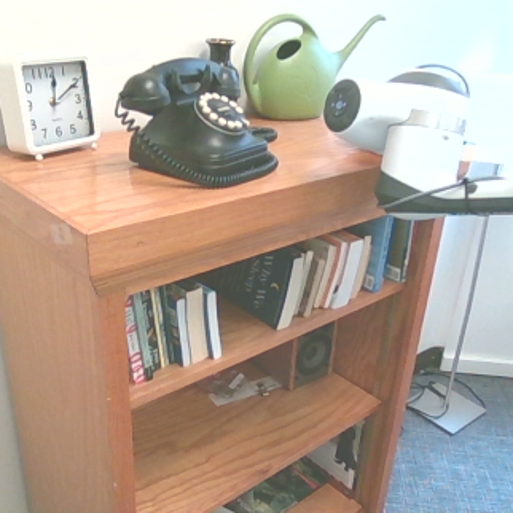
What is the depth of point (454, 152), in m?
0.800
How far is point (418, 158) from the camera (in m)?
0.795
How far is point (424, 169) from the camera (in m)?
0.795
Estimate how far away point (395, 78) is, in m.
0.826
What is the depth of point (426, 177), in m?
0.795
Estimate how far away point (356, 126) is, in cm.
82.0
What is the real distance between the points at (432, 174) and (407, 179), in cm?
3.1
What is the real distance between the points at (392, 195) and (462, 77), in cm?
28.2
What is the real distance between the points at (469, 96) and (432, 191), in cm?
12.5
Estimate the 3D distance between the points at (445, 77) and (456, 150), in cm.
9.0
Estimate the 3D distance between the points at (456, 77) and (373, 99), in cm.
21.8
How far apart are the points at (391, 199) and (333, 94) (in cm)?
15.9
